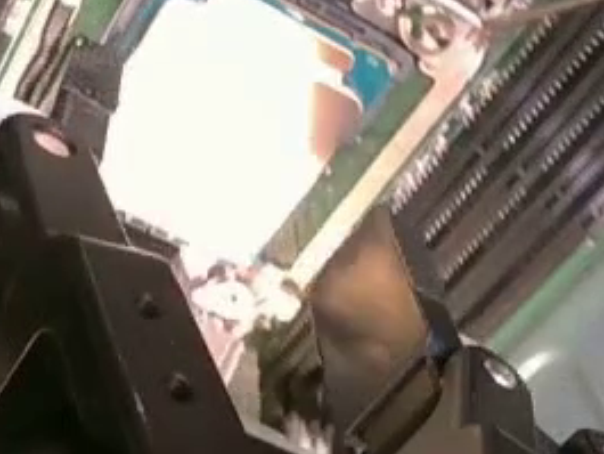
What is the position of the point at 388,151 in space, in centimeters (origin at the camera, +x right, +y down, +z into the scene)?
(1.7, -1.5, 18.0)

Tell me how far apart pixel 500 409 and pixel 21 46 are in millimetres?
102

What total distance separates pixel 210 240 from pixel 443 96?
0.05 metres

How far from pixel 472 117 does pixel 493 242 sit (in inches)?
1.23

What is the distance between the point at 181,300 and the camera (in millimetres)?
89

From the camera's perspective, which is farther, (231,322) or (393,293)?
(231,322)

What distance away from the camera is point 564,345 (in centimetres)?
20.4

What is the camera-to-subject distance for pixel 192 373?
0.08 metres

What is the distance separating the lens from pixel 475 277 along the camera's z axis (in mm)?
200

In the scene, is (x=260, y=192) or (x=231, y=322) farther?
(x=231, y=322)

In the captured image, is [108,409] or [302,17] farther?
[302,17]

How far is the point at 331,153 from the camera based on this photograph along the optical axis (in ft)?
0.56

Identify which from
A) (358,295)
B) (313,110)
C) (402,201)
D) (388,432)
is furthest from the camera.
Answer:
(402,201)

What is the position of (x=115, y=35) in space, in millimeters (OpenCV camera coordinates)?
(-33, -34, 156)

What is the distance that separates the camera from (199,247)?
18.2 centimetres

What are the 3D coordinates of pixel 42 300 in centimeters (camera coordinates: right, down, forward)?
(-2.6, 0.7, 8.9)

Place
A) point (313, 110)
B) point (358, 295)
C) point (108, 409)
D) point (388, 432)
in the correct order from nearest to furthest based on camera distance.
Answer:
point (108, 409)
point (388, 432)
point (358, 295)
point (313, 110)

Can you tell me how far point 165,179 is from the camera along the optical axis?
171 mm

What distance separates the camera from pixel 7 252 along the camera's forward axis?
0.320 feet

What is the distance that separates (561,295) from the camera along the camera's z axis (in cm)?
20.7

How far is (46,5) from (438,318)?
0.281ft

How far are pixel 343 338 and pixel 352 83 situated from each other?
0.160 feet

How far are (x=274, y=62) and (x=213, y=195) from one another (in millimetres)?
30
